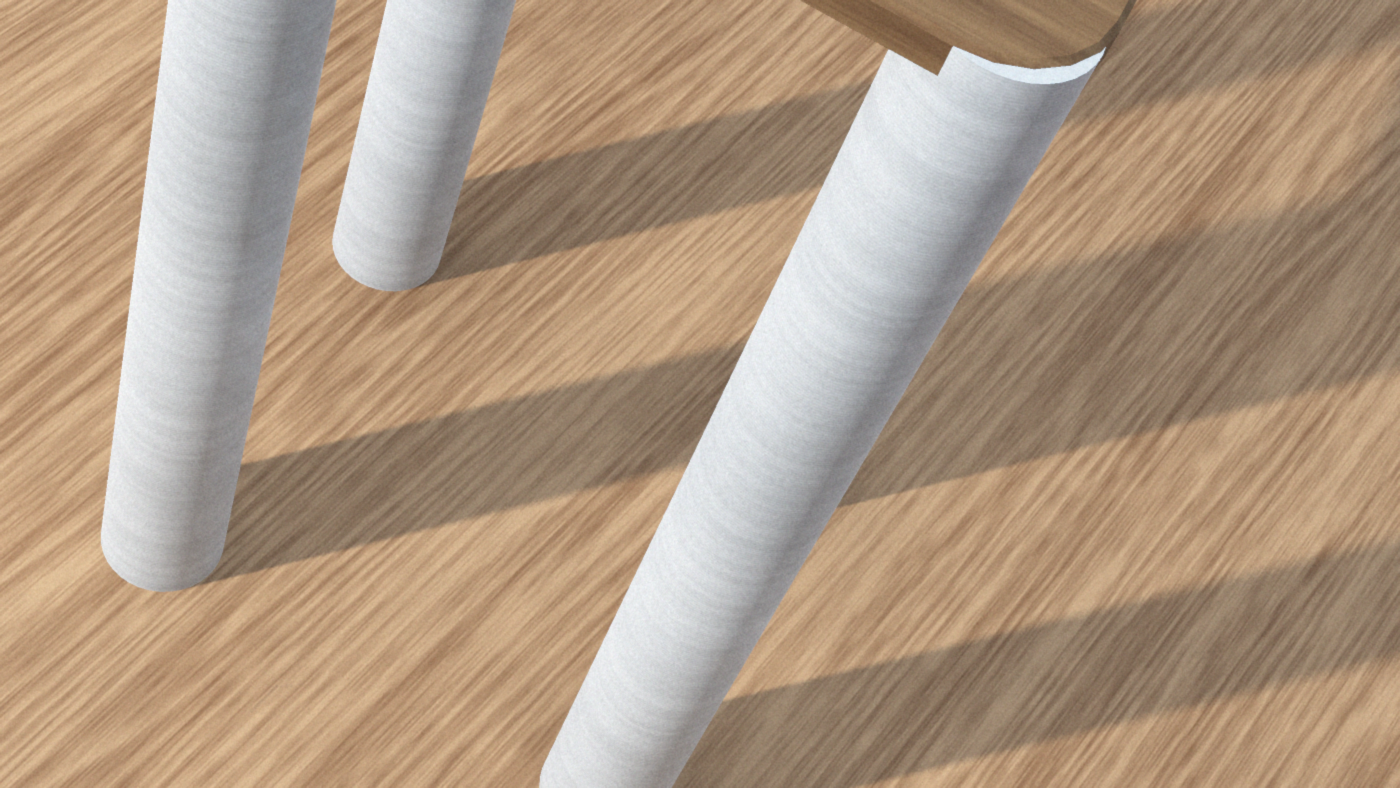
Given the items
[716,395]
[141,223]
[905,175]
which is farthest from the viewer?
[716,395]

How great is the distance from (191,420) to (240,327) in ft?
0.099

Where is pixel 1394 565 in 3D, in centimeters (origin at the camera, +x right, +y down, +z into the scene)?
(17.1, 4.2, 61.7)

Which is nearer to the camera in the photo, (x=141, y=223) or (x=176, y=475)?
(x=141, y=223)

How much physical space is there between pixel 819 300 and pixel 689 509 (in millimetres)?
68

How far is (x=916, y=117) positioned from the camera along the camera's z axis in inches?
13.16

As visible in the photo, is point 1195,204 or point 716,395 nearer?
point 716,395

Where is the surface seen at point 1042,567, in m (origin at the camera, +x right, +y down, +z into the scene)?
(0.081, 0.041, 0.589)

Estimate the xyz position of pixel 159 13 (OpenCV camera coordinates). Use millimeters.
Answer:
(-132, -93, 612)

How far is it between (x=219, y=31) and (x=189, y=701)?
0.588ft

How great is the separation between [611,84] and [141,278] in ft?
0.702

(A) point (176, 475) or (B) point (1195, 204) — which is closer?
(A) point (176, 475)

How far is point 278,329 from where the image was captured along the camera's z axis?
0.570 m

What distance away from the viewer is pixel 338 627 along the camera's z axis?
53.2 cm

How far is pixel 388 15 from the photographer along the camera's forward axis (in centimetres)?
52.0

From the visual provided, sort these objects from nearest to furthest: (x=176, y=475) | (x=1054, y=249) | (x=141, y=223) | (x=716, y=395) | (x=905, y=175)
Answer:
(x=905, y=175) < (x=141, y=223) < (x=176, y=475) < (x=716, y=395) < (x=1054, y=249)

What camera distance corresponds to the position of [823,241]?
363 millimetres

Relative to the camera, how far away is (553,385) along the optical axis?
0.581m

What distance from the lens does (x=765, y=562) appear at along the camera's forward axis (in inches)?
16.69

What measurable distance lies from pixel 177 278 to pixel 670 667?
0.370ft

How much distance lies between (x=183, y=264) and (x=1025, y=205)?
0.280 m

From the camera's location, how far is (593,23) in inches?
25.48

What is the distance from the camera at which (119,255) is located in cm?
57.0
